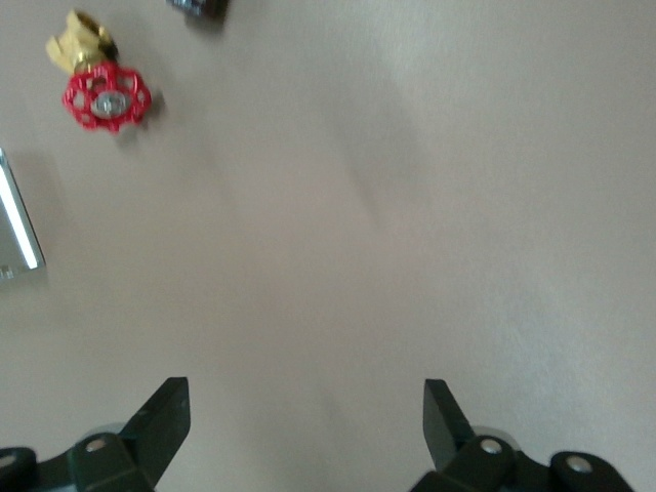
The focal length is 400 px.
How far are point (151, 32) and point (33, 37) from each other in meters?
0.098

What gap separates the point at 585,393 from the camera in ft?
0.833

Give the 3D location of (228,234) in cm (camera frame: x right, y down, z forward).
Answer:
(-7.5, -1.2, 28.7)

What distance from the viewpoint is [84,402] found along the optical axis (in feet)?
1.166

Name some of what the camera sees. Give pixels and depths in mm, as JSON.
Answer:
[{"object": "red valve handle", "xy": [106, 97], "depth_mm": 246}]

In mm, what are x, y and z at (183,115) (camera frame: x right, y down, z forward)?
(-103, -94, 275)

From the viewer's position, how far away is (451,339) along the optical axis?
0.267 m

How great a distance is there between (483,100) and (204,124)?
0.181 metres

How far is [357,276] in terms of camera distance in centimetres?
27.2

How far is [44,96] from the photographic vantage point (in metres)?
0.298

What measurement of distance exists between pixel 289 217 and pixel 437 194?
9.9 centimetres

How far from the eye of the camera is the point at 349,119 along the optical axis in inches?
9.88

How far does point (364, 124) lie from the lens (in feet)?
0.819

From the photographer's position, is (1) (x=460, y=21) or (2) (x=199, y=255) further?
(2) (x=199, y=255)

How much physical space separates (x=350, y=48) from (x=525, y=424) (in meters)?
0.271

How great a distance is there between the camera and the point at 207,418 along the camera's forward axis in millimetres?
328

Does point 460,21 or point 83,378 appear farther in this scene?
point 83,378

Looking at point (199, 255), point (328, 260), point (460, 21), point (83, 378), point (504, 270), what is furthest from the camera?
point (83, 378)
